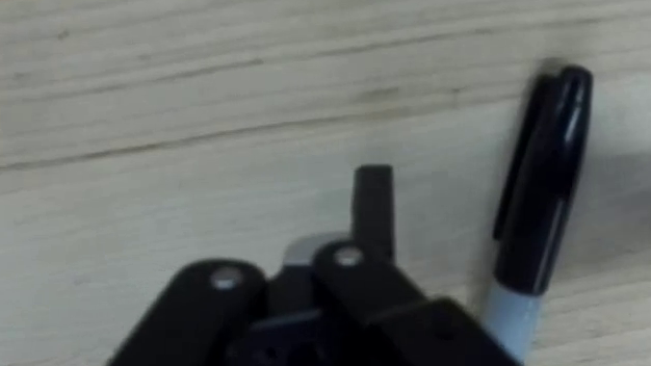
**Question:** Please report the distance between the lens and the pen near (x=539, y=228). Tell me briefly.
**Answer:** 16.4 cm or so.

**Question:** Please report the distance between the lens and the spot at (x=332, y=147). Tell me briefly.
**Answer:** 17.4 cm or so.

**Question:** Please report the distance between the lens and the spot at (x=420, y=189). Tell me briefly.
**Answer:** 17.5 cm or so.

**Question:** Please report the distance between the lens and the spot at (x=418, y=189). Tell me briefly.
**Answer:** 17.5 cm or so.

**Question:** Please report the distance between the lens and the spot at (x=372, y=158). Tell me briefly.
**Answer:** 17.4 cm or so.

**Question:** Please report the distance between the lens and the spot at (x=23, y=211). Tell me briefly.
**Answer:** 18.5 cm or so.

